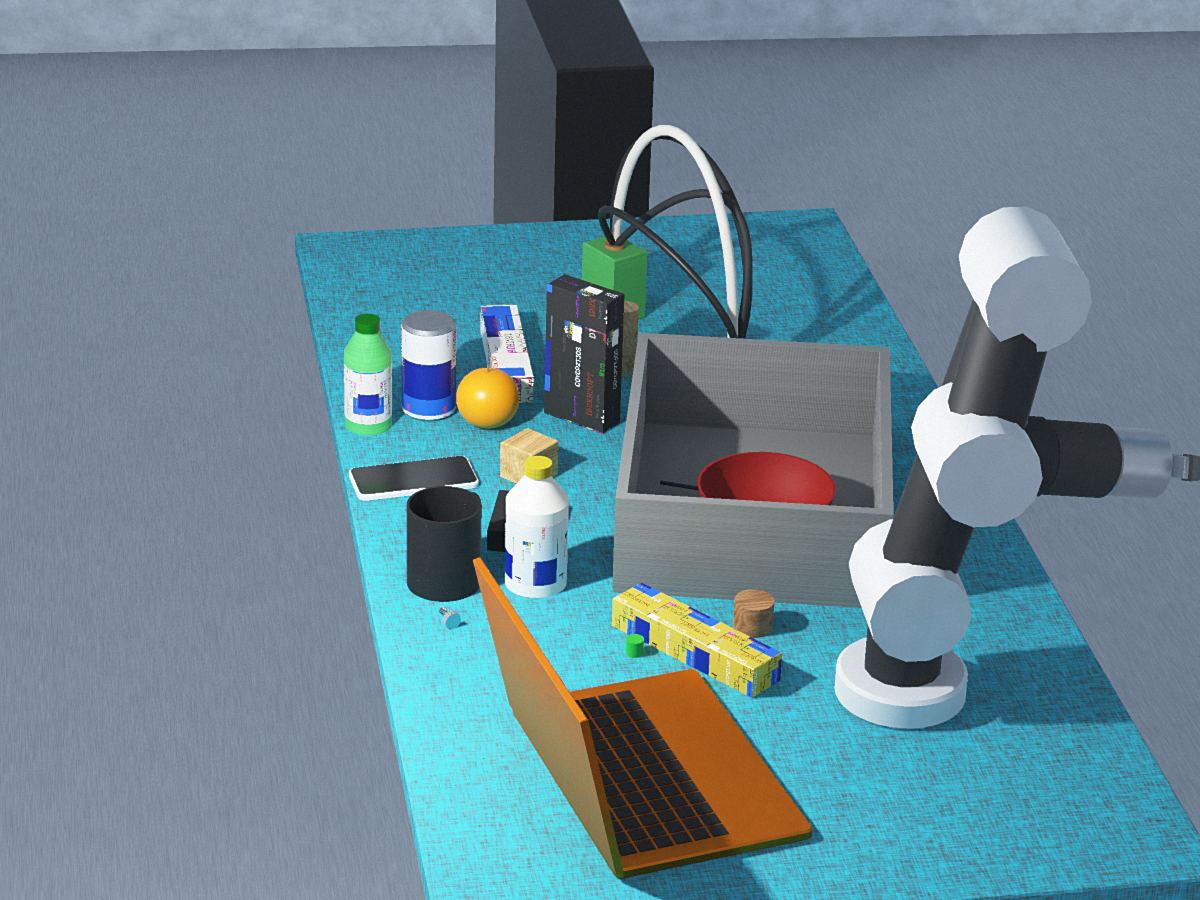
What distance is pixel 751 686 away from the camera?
3120mm

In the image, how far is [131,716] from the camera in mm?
4394

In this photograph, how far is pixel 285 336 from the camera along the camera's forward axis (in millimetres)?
5482

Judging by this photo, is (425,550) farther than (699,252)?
No

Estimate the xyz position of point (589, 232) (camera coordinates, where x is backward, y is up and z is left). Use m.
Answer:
(-4.125, 0.299, 0.014)

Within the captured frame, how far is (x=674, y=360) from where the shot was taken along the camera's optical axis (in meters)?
3.595

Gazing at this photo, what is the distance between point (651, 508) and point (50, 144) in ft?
10.756

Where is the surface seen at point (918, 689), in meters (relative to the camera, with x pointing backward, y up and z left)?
(-3.086, -0.246, -0.327)

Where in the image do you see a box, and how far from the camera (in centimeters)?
(697, 639), 315.6 centimeters

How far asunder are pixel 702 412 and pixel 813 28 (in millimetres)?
3382

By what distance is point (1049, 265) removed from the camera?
9.351 ft

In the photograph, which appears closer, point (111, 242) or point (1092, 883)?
point (1092, 883)

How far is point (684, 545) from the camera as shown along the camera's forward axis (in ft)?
10.718

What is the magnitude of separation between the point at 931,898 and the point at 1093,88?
408.1cm

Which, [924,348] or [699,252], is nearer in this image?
[699,252]

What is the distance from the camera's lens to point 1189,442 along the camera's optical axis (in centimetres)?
522.1

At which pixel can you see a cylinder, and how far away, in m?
(753, 613), 3.214 m

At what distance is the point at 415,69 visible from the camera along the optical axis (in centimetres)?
663.9

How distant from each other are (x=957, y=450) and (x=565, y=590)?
1.975ft
